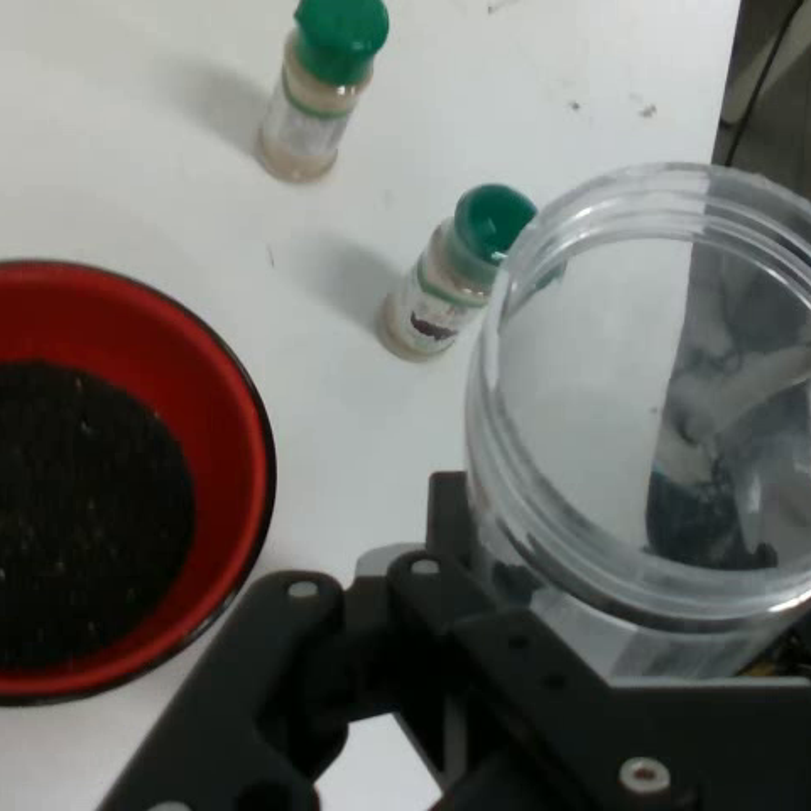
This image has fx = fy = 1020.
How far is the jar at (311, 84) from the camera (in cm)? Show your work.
Actual span ≈ 3.3 cm
Endpoints: (280, 75), (356, 97)
Span in the image = √((356 − 280)² + (97 − 75)²) = 79 px
Distance = focal length × actual span / span in the image = 1020 × 3.3 / 79 = 42.6 cm
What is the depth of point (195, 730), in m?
0.109
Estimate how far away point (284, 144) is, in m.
0.463
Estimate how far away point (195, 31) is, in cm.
49.8
